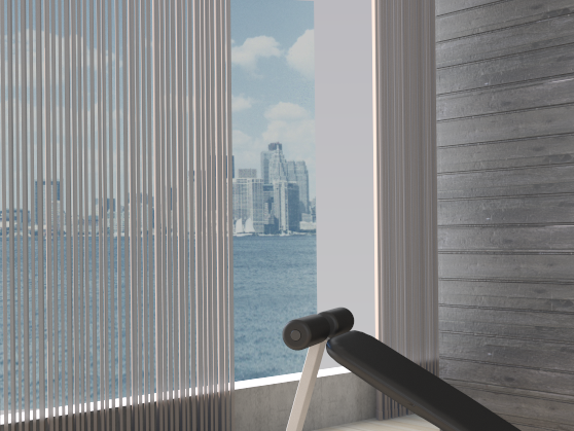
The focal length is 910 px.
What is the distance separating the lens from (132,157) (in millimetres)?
3840

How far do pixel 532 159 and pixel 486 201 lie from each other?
307 millimetres

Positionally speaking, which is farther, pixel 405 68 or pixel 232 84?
pixel 232 84

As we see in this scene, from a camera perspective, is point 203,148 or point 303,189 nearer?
point 203,148

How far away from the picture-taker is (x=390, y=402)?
4.82m

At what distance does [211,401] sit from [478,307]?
129cm

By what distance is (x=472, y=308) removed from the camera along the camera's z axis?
4.20 m

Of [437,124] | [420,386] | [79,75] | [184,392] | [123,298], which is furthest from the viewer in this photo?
[123,298]

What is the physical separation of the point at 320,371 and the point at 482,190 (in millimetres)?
1319

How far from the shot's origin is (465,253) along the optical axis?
13.9 feet

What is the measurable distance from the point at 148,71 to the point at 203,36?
333 millimetres

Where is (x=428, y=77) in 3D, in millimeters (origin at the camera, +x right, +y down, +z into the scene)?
(784, -763, 5030)

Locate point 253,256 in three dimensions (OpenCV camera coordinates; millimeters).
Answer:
(-1216, 1517, 33632)

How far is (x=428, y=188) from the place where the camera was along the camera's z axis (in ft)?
16.5

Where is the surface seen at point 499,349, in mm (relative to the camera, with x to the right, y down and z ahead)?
(962, 605, 4071)

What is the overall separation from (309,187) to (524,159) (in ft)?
98.7

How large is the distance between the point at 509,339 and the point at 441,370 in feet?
1.44

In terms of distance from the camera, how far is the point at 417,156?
16.3ft

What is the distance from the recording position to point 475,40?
13.8ft

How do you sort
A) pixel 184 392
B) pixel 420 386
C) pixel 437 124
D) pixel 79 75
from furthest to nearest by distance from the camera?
pixel 437 124
pixel 184 392
pixel 79 75
pixel 420 386

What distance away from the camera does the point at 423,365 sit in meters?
4.95

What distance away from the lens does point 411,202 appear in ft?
16.2

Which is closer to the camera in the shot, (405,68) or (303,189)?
(405,68)
